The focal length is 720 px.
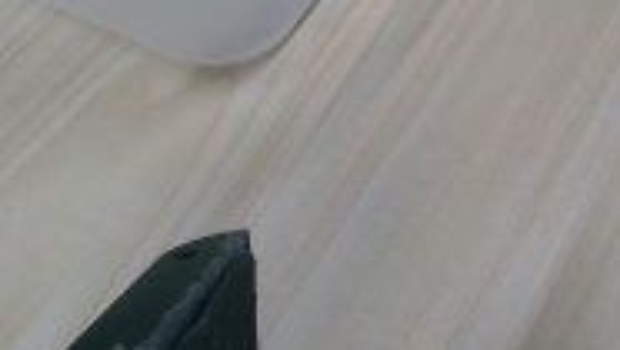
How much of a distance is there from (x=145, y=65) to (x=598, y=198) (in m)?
0.121

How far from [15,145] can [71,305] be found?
0.155 feet

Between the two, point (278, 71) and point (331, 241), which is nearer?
point (331, 241)

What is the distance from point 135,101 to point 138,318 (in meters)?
0.126

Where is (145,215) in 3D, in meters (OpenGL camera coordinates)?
(-0.037, -0.010, -0.177)

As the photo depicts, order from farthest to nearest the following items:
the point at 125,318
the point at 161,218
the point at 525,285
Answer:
the point at 161,218
the point at 525,285
the point at 125,318

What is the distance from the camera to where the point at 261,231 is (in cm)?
17.1

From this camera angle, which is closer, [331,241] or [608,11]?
[331,241]

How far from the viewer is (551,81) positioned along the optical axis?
0.602 ft

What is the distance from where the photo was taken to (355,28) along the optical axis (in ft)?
0.655

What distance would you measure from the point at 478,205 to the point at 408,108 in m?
0.033

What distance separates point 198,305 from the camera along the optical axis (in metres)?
0.081

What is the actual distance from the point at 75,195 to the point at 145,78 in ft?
0.119

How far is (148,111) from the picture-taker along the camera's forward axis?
0.193 metres

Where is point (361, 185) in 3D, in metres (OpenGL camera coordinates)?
(0.013, -0.003, -0.174)

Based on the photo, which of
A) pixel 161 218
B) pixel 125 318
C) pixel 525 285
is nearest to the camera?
pixel 125 318

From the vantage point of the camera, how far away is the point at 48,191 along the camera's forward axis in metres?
0.184

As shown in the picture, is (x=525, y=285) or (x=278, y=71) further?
(x=278, y=71)

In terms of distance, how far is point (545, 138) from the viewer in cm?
17.5

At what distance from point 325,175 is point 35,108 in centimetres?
7.6

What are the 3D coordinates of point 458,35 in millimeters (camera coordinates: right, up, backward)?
(40, 38, -195)

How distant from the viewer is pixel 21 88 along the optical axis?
0.660ft

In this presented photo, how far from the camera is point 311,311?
0.522 feet
